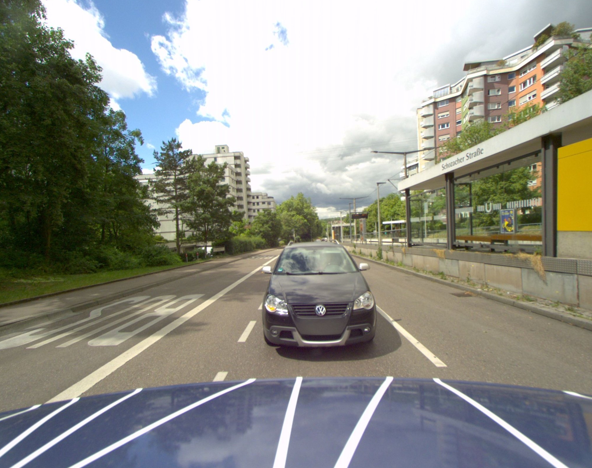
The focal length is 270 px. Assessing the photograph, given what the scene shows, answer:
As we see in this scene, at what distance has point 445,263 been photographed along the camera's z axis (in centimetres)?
894

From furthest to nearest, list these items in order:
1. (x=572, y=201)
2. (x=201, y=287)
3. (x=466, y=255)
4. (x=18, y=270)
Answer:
(x=18, y=270)
(x=201, y=287)
(x=466, y=255)
(x=572, y=201)

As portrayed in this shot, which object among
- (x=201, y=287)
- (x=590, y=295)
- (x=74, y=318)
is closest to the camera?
(x=590, y=295)

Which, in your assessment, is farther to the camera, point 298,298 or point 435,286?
point 435,286

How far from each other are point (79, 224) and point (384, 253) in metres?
18.4

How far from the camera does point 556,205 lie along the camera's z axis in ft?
16.6

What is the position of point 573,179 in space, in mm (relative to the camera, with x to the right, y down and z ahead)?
(4931, -953, 4710)

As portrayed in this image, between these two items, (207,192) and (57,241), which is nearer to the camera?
(57,241)

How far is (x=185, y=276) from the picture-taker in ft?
42.0

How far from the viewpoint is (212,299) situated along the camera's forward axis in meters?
8.01

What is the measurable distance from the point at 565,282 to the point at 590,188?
1.72 meters

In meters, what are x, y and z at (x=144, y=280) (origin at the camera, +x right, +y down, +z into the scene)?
(-6.73, 2.08, 11.93)

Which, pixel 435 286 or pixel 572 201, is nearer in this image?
pixel 572 201

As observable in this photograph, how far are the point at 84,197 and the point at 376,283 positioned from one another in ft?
50.9

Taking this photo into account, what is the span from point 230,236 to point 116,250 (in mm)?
10682

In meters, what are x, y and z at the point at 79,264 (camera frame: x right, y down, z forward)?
(-11.99, 1.72, 14.96)

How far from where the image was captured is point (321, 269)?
16.9 feet

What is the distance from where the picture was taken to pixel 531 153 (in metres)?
6.09

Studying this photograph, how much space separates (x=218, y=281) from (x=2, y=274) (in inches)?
363

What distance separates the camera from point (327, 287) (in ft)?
13.0

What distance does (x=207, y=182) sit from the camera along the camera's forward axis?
25202 mm

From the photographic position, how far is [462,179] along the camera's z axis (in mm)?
9386

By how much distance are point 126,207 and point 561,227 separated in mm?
25178
